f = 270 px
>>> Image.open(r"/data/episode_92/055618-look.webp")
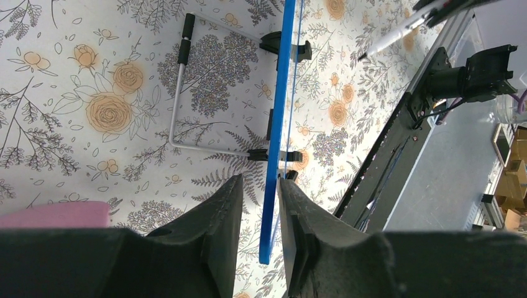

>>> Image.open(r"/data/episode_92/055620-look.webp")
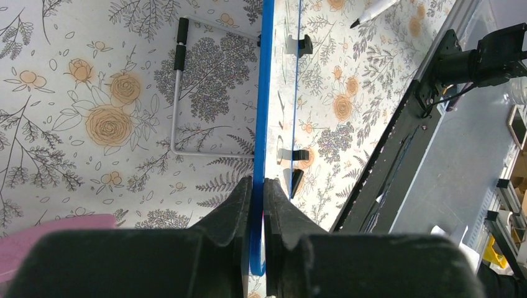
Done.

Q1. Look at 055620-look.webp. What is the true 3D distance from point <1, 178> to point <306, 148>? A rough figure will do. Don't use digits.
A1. thirty-three centimetres

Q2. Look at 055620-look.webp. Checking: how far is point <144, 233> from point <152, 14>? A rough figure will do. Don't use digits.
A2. thirty centimetres

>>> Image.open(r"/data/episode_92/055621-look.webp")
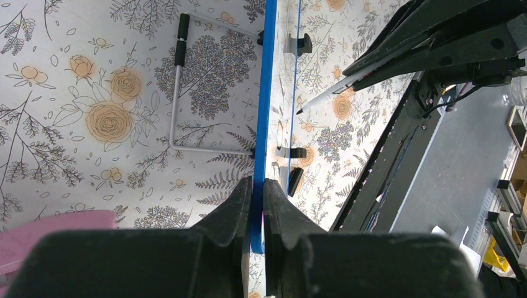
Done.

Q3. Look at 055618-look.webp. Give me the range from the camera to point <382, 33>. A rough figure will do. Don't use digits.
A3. forty-nine centimetres

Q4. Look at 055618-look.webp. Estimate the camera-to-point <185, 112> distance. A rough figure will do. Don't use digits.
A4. thirty centimetres

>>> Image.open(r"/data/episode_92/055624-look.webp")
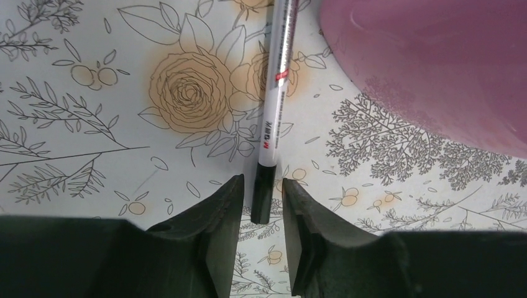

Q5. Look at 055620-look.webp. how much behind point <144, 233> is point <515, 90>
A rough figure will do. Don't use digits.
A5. seventy-eight centimetres

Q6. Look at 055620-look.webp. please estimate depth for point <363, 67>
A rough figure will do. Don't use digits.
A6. forty-five centimetres

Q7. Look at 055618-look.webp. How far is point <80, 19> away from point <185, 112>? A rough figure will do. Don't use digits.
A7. thirteen centimetres

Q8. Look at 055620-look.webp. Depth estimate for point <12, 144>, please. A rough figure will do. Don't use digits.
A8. twenty-two centimetres

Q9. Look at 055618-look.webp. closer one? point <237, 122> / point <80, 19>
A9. point <80, 19>

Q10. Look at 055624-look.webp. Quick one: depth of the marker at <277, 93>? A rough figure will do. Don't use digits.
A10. thirteen centimetres

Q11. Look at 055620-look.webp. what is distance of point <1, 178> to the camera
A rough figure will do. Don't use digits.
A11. twenty-two centimetres

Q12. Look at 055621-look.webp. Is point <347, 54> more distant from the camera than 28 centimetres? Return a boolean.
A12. true

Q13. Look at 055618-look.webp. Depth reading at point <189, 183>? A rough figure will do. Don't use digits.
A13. thirty-one centimetres

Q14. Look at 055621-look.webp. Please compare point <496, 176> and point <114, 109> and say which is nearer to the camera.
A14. point <114, 109>

